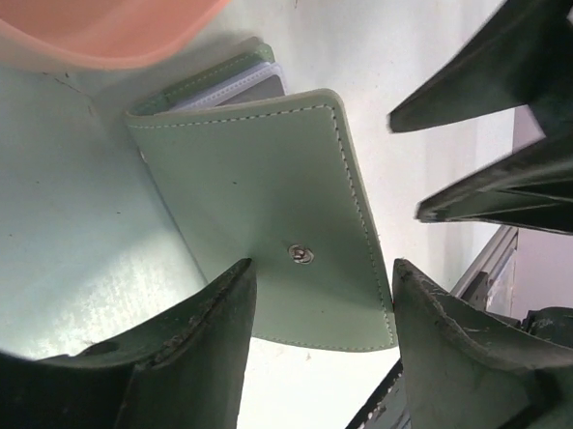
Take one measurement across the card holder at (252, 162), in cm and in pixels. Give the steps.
Actual size: about 12.5 cm
Edges: (211, 67), (349, 351)
Apparent size = sqrt((349 - 211)^2 + (351 - 67)^2) = 316 px
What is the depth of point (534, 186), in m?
0.172
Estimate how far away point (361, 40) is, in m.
0.252
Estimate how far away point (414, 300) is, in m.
0.109
